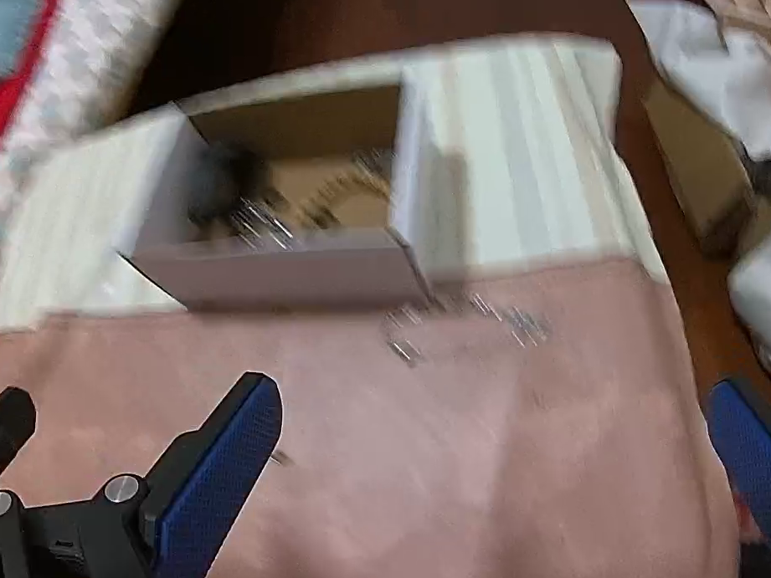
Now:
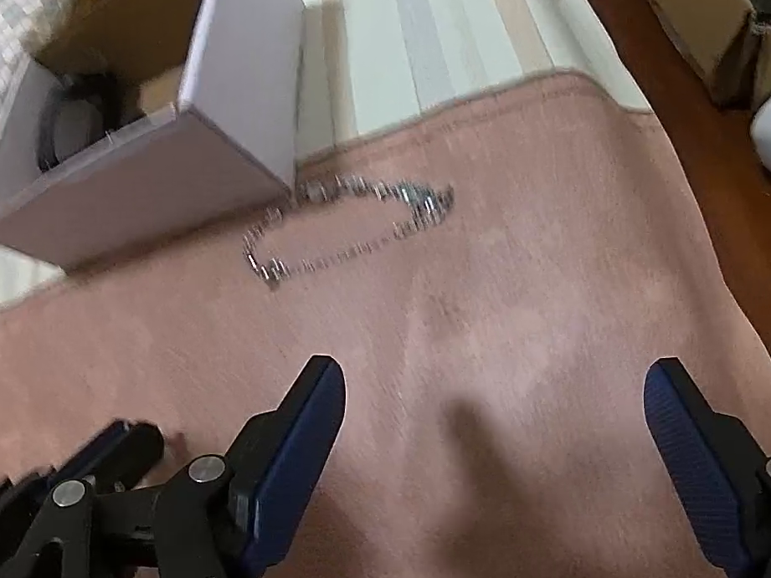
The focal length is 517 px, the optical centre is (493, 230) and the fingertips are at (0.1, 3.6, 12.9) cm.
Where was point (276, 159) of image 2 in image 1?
[427, 275]
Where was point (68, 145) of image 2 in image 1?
[212, 203]
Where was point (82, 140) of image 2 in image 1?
[224, 202]
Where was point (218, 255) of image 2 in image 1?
[357, 331]
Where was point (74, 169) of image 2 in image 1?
[265, 251]
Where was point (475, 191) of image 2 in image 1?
[562, 326]
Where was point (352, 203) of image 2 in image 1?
[473, 316]
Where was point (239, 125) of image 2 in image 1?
[417, 251]
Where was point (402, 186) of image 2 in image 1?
[511, 311]
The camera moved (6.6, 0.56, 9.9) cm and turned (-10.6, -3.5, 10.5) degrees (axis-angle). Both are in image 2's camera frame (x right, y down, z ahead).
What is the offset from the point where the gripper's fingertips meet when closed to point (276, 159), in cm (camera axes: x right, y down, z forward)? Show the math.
Same point in image 1: (427, 275)
Lens distortion: too large to triangulate
Depth ≈ 19.3 cm
Right of the camera ≈ -8.7 cm
Down from the camera ≈ -2.8 cm
Offset = (right, down, depth) - fingertips = (-8.7, -2.8, 19.3) - (0.1, 3.6, 12.9) = (-8.8, -6.4, 6.4) cm
Is that point where the fingertips would close? no
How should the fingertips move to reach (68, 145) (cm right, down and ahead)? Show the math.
Same point in image 1: (212, 203)
Lens distortion: too large to triangulate
Depth ≈ 20.8 cm
Right of the camera ≈ -23.3 cm
Down from the camera ≈ -4.7 cm
Offset = (right, down, depth) - fingertips = (-23.3, -4.7, 20.8) - (0.1, 3.6, 12.9) = (-23.4, -8.3, 7.9) cm
Is that point where the fingertips would close? no
